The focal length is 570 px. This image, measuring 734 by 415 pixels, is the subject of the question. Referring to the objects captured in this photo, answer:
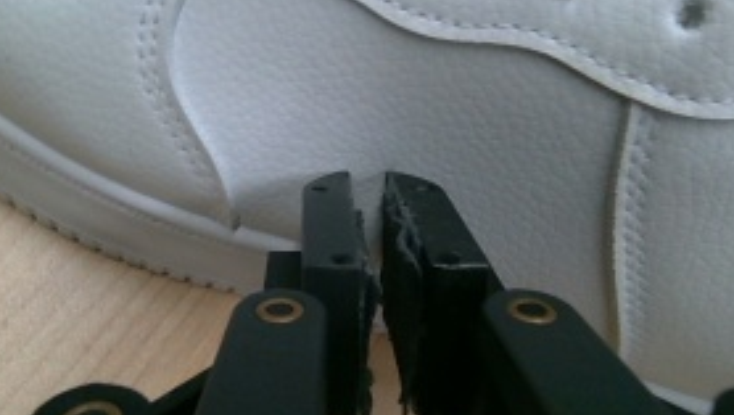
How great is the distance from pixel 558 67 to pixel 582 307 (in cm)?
4.8

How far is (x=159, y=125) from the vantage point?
0.093m

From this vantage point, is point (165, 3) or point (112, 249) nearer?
point (165, 3)

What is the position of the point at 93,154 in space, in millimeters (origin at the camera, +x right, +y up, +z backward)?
(-46, 9, -93)

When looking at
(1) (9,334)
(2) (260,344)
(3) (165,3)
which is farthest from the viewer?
(1) (9,334)

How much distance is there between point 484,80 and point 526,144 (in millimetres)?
13

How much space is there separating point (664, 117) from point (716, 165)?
1.2cm

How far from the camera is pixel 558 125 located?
96mm

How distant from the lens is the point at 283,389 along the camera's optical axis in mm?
60

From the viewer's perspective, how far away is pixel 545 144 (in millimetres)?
98

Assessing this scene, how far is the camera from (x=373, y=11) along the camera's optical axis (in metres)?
0.092

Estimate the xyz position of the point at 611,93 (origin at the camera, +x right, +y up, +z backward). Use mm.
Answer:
(37, 17, -91)

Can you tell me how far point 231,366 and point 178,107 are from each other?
4.9 cm

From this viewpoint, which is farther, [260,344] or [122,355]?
[122,355]

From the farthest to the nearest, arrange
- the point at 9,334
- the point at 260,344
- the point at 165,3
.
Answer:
the point at 9,334, the point at 165,3, the point at 260,344

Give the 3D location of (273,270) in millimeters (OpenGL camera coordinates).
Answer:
(-15, -10, -89)

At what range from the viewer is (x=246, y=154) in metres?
0.100

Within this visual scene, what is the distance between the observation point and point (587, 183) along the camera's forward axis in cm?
10.0

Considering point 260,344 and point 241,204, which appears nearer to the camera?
point 260,344

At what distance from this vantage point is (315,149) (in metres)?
0.102

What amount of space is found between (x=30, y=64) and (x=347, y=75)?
0.052 m

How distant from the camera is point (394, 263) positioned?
0.313 ft

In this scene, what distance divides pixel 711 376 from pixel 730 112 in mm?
55
